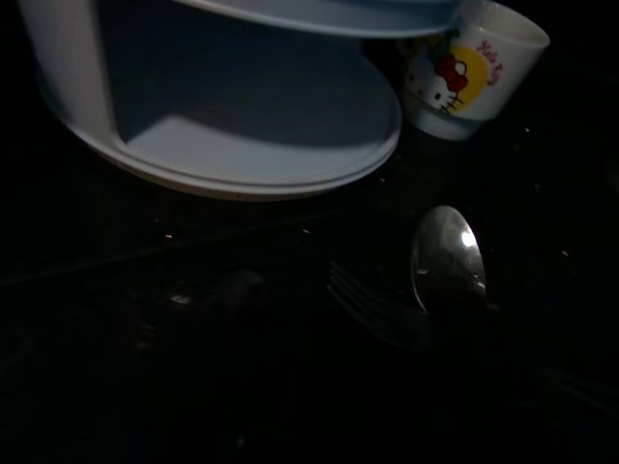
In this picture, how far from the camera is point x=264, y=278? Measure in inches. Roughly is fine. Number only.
7
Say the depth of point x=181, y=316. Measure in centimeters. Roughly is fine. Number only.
16
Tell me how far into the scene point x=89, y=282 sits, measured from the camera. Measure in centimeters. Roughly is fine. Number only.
16
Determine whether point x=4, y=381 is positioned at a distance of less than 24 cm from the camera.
yes
